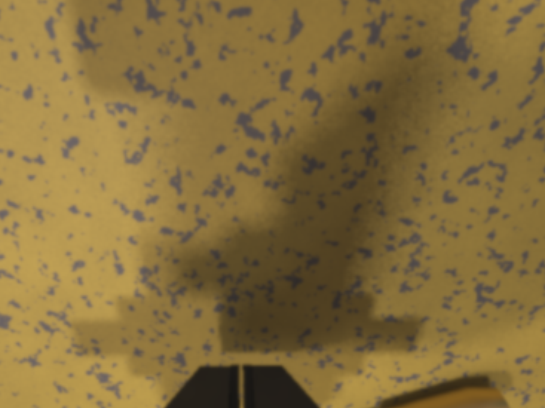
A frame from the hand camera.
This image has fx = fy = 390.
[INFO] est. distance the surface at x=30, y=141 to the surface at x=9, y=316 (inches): 2.0
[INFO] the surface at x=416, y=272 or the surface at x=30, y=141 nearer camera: surface at x=30, y=141
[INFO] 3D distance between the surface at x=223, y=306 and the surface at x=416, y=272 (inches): 1.9
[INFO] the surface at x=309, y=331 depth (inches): 4.2
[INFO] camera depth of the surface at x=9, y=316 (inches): 3.7
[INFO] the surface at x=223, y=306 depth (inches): 3.9
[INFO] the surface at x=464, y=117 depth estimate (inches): 3.3
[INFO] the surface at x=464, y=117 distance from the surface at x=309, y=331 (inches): 2.5
